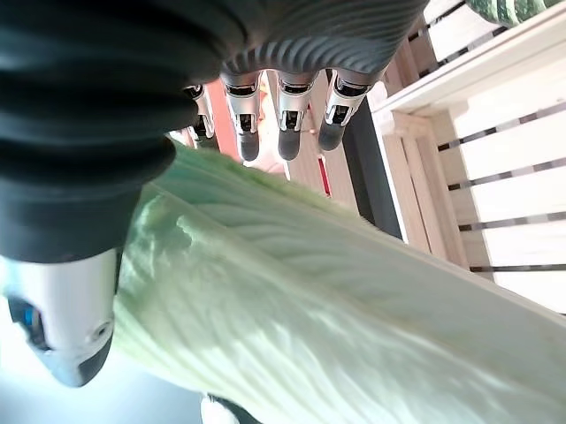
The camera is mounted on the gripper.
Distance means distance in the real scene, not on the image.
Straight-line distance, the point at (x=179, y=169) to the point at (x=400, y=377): four inches.
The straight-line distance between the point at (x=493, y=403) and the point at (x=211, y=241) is four inches.
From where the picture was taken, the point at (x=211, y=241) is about four inches away.
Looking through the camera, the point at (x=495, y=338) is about three inches away.
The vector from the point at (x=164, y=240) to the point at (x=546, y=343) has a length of five inches.
